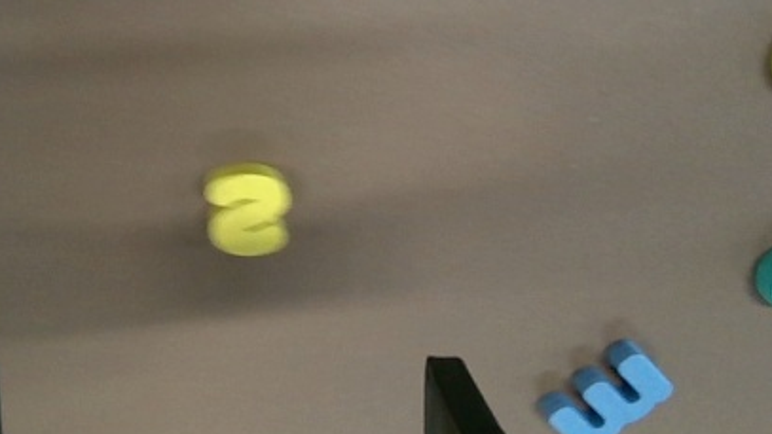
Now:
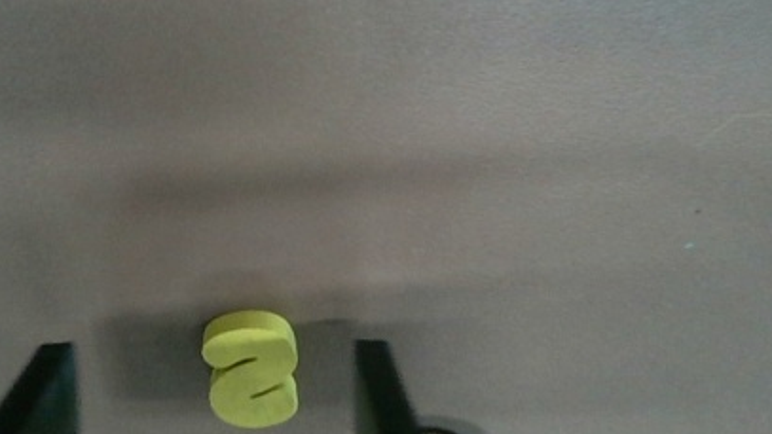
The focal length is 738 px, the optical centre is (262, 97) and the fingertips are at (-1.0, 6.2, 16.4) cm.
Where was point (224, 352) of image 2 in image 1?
[222, 193]
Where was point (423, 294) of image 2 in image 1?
[391, 154]
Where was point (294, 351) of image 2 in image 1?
[287, 194]
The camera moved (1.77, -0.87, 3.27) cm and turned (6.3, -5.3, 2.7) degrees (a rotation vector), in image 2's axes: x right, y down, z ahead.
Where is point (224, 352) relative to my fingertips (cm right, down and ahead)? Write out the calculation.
Match in image 1: (222, 193)
Lens distortion: small
With the camera's turn undone = (222, 193) rotated by (-6.3, 5.3, -2.7) degrees = (297, 277)
Disparity in y = 277 - 352 = -75 px
Pixels from centre = 277 - 97 = 180 px
Depth = (focal length * move down - pixels from centre * move ahead) / disparity = (738 * (-0.87) - 180 * 3.27) / (-75) = (-642.06 - 588.6) / (-75) = -1230.66 / (-75) = 16.4 cm
Right of the camera = (x - centre x) * depth / focal length = (224 - 262) * 16.4 / 738 = -0.8 cm
Down from the camera = (y - centre y) * depth / focal length = (352 - 97) * 16.4 / 738 = 5.7 cm
Offset = (right, down, depth) - fingertips = (-0.8, 5.7, 16.4) - (-1.0, 6.2, 16.4) = (0.2, -0.5, 0.0) cm
Between the fingers? yes
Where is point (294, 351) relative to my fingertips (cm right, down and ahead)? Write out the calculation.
Match in image 1: (287, 194)
Lens distortion: small
With the camera's turn undone = (287, 194) rotated by (-6.3, 5.3, -2.7) degrees = (364, 276)
Disparity in y = 276 - 351 = -75 px
Pixels from centre = 276 - 97 = 179 px
Depth = (focal length * move down - pixels from centre * move ahead) / disparity = (738 * (-0.87) - 179 * 3.27) / (-75) = (-642.06 - 585.33) / (-75) = -1227.39 / (-75) = 16.4 cm
Right of the camera = (x - centre x) * depth / focal length = (294 - 262) * 16.4 / 738 = 0.7 cm
Down from the camera = (y - centre y) * depth / focal length = (351 - 97) * 16.4 / 738 = 5.6 cm
Offset = (right, down, depth) - fingertips = (0.7, 5.6, 16.4) - (-1.0, 6.2, 16.4) = (1.7, -0.6, 0.0) cm
Between the fingers? yes
